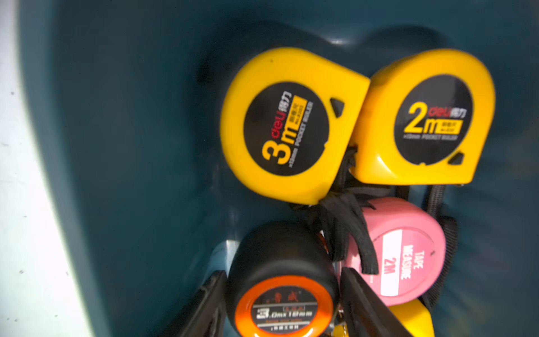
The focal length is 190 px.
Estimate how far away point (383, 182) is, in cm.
8.2
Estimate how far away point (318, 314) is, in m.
0.082
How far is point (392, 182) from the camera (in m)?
0.081
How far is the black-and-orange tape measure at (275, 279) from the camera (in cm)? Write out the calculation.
True span ≈ 4.8 cm
Edge pixels: (227, 279), (337, 279)
Span in the image = 337 - 227 = 110 px
Depth = focal length * true span / span in the image = 190 * 4.8 / 110 = 8.3 cm
